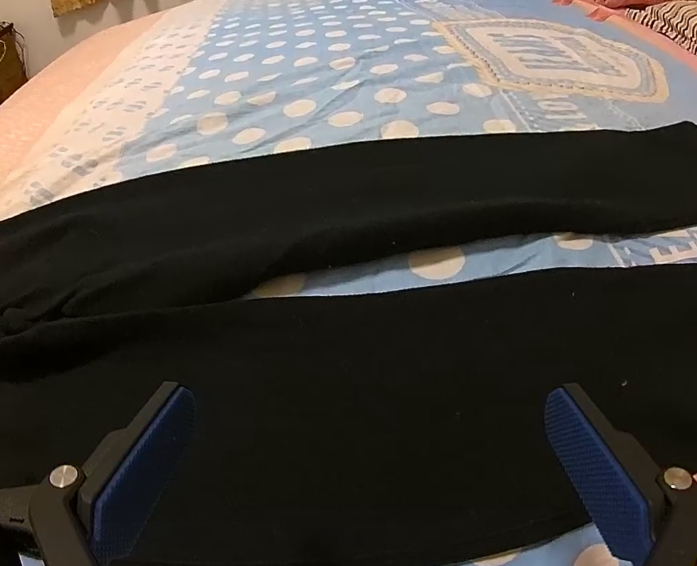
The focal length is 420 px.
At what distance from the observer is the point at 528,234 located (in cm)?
23.9

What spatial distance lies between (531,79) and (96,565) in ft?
1.662

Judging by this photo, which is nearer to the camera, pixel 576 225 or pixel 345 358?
pixel 345 358

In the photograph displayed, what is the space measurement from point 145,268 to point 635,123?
44.8 centimetres

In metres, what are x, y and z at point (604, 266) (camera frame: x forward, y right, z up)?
(0.216, 0.151, 0.009)

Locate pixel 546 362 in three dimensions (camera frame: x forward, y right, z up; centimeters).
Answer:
(18.3, 9.4, -3.9)

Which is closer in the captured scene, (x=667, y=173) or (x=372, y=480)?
(x=372, y=480)

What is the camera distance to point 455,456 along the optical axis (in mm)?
165

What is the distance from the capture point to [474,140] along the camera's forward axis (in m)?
0.311

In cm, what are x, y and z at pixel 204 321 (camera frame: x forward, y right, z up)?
(21.4, -7.6, -2.1)

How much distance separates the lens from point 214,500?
161mm

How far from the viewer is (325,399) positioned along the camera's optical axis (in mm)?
186

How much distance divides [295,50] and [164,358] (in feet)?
1.570

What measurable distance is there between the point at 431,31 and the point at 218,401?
0.575 m

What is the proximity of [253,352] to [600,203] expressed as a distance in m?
0.234

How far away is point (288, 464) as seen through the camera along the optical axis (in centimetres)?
16.9

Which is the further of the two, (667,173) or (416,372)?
(667,173)

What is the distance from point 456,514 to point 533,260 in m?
0.145

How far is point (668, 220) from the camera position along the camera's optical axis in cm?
23.1

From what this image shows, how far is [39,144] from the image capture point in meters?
0.444

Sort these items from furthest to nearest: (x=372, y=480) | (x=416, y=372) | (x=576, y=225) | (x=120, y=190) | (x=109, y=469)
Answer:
(x=120, y=190) → (x=576, y=225) → (x=416, y=372) → (x=372, y=480) → (x=109, y=469)

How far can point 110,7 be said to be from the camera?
166.5 cm

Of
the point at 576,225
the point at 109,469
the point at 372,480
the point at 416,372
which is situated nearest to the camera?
the point at 109,469
